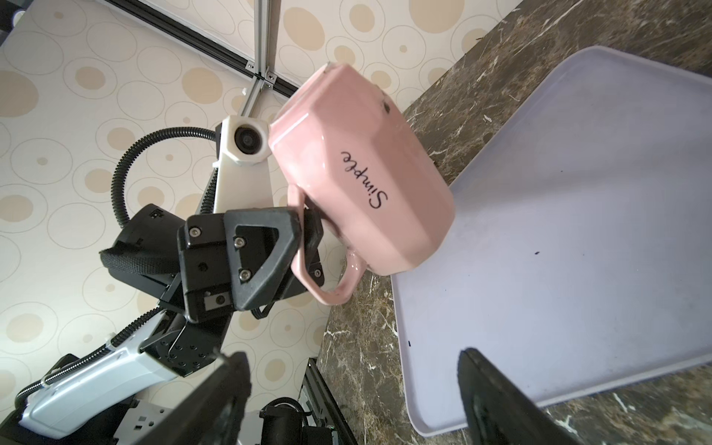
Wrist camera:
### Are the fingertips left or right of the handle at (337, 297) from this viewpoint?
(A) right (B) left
(A)

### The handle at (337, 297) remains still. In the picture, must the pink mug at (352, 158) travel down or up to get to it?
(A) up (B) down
(B)

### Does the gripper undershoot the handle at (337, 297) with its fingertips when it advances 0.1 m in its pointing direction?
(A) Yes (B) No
(B)

